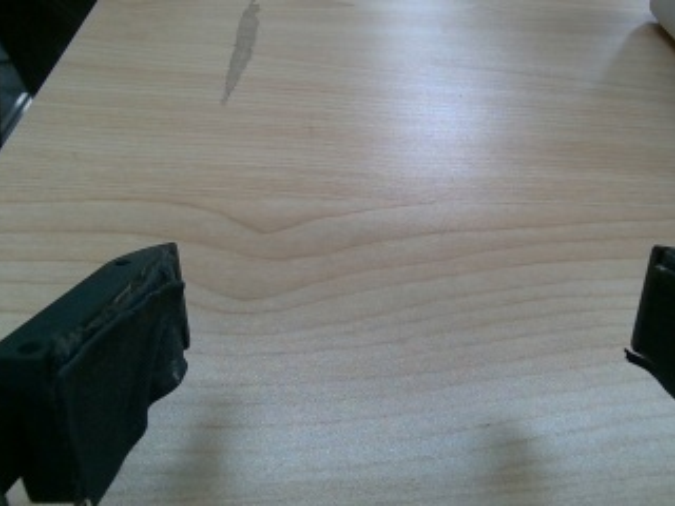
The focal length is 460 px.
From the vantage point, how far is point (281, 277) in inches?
5.35

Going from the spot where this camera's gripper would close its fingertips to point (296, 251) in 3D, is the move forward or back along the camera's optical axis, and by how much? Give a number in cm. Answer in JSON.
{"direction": "forward", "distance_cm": 3.1}

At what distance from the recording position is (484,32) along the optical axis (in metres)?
0.24

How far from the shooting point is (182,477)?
0.334 ft

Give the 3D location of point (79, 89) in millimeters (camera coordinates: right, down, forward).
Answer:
(-102, -65, 187)

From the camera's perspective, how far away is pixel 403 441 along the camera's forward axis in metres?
0.11

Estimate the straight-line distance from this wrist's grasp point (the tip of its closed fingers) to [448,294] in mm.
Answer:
31

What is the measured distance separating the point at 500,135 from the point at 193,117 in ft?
0.40

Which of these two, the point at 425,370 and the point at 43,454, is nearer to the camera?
the point at 43,454

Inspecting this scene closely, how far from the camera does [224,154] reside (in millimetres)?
167

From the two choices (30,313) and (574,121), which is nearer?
(30,313)

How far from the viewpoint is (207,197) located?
0.506ft

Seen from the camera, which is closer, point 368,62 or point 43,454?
point 43,454

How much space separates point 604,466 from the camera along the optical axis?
10.6 cm

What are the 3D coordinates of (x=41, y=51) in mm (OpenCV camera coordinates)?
(-634, -433, 1013)

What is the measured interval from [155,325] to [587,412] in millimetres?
106

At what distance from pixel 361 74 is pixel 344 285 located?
0.374ft

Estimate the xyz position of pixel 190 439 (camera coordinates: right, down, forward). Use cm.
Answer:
(-3.3, 4.3, 10.7)

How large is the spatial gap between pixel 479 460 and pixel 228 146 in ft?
0.43

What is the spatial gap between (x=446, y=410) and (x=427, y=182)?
83 mm

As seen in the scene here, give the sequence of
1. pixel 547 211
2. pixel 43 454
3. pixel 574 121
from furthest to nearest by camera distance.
1. pixel 574 121
2. pixel 547 211
3. pixel 43 454

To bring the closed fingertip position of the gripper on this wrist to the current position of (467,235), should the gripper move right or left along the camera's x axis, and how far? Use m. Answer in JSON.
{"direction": "right", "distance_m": 0.027}

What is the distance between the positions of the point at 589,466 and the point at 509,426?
0.066ft

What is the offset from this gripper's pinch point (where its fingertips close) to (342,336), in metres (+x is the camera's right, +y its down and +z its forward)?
(-0.015, 0.021, 0.014)

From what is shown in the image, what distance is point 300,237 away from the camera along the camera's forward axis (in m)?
0.15

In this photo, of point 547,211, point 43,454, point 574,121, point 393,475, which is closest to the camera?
point 43,454

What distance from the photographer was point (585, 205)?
0.528 ft
